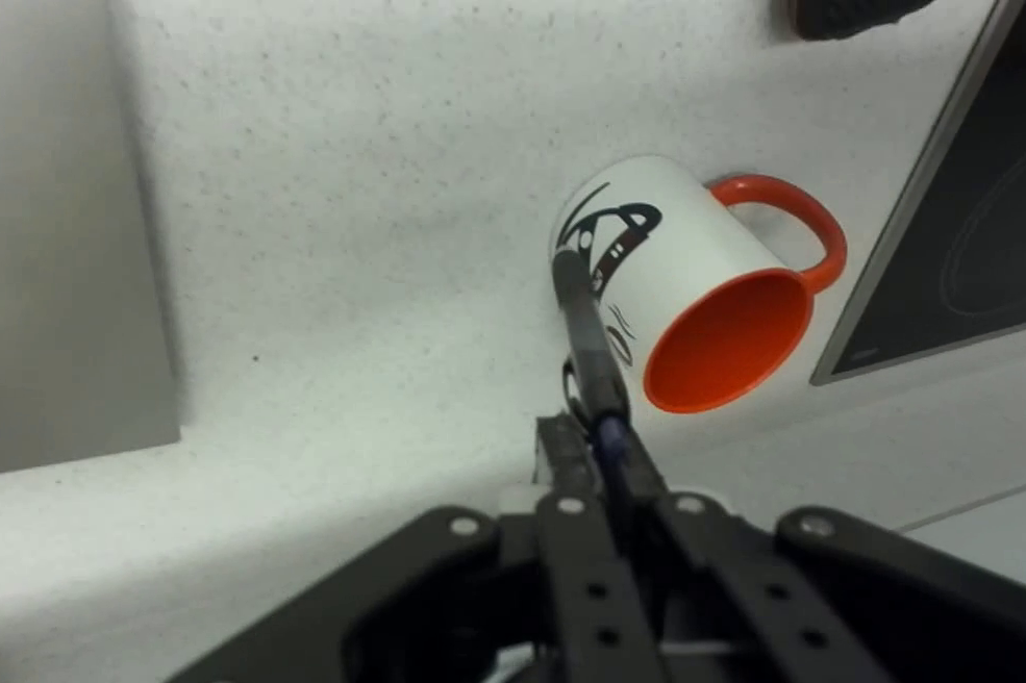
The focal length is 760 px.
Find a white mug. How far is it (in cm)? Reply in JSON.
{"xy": [685, 284], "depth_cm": 31.3}
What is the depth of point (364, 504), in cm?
48.8
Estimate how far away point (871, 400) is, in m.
0.62
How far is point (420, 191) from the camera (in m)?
0.34
